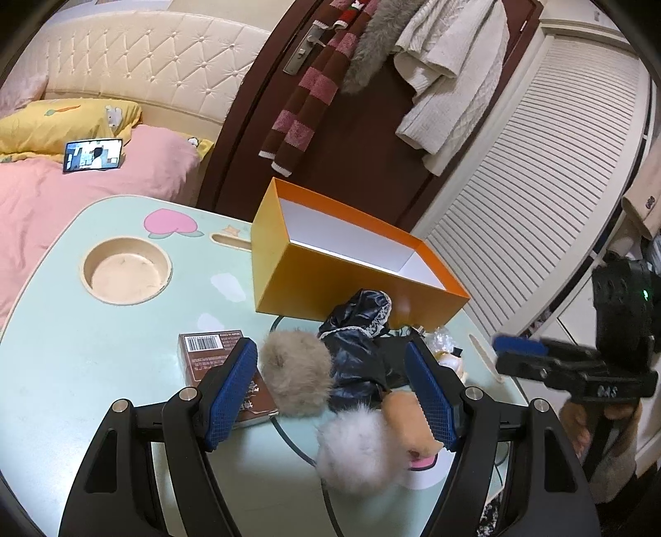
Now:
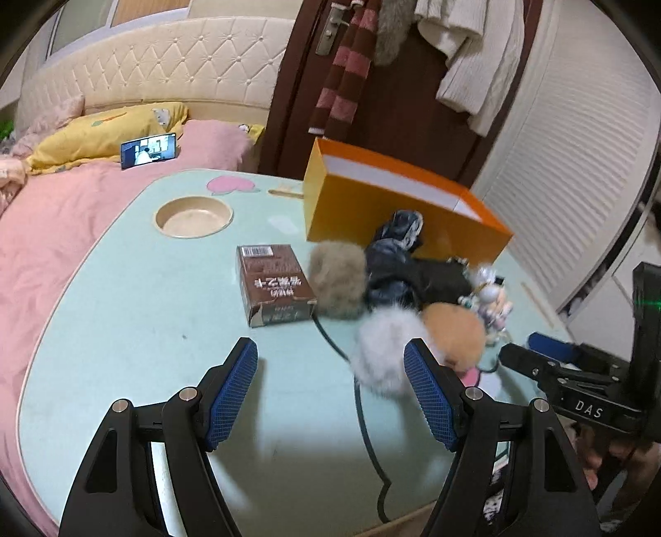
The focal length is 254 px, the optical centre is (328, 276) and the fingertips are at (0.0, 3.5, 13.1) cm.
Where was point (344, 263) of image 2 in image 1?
[309, 370]
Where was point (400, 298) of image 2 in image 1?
[366, 399]
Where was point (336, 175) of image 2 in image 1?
[301, 246]
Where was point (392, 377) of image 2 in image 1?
[360, 477]
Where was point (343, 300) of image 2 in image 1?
[306, 405]
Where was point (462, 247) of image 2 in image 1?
[420, 314]
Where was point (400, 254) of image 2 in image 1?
[365, 344]
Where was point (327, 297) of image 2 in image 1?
[288, 404]
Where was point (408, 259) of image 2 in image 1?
[372, 348]
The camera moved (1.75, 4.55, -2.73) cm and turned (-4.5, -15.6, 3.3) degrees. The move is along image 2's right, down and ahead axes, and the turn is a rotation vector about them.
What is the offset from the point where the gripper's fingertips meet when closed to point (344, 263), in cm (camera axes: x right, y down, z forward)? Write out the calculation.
Same point in image 1: (309, 370)
Lens distortion: small
Corrected for the turn = (309, 370) rotated by (4.5, 15.6, -3.3) degrees = (383, 348)
Disparity in y = 348 - 263 = 85 px
Pixels from centre = 348 - 276 = 72 px
Depth = (focal length × move down - pixels from centre × move ahead) / disparity = (254 × 4.55 - 72 × (-2.73)) / 85 = (1155.7 - (-196.56)) / 85 = 1352.26 / 85 = 15.9 cm
Right of the camera = (x - centre x) × depth / focal length = (344 - 328) × 15.9 / 254 = 1.0 cm
Down from the camera = (y - centre y) × depth / focal length = (263 - 276) × 15.9 / 254 = -0.8 cm
From the fingertips = (right, down, depth) - fingertips = (1.0, -0.8, 15.9) - (0.0, 3.5, 13.1) = (1.0, -4.3, 2.8) cm
Would the fingertips close on that exact spot? no
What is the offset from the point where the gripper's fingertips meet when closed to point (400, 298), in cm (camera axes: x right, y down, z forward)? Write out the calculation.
Same point in image 1: (366, 399)
Lens distortion: too large to triangulate
Estimated depth ≈ 15.9 cm
Right of the camera ≈ 4.7 cm
Down from the camera ≈ 1.5 cm
From the fingertips = (right, down, depth) - fingertips = (4.7, 1.5, 15.9) - (0.0, 3.5, 13.1) = (4.7, -2.0, 2.8) cm
Would the fingertips close on that exact spot? no
